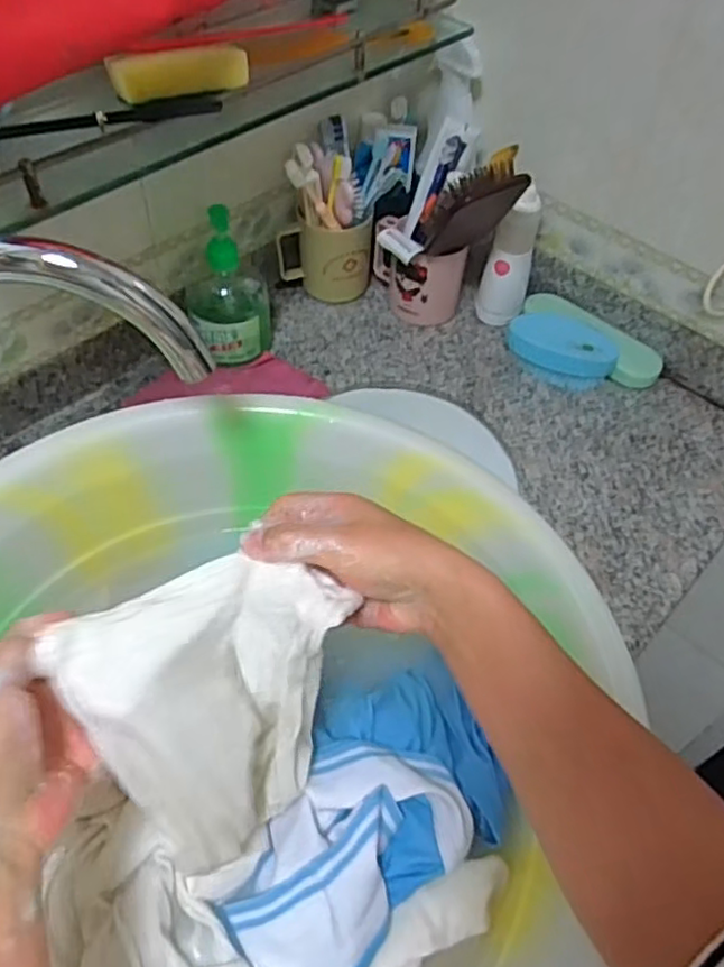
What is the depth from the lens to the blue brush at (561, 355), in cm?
79.2
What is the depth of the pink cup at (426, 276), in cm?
84.3
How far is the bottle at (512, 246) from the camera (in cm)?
81.1
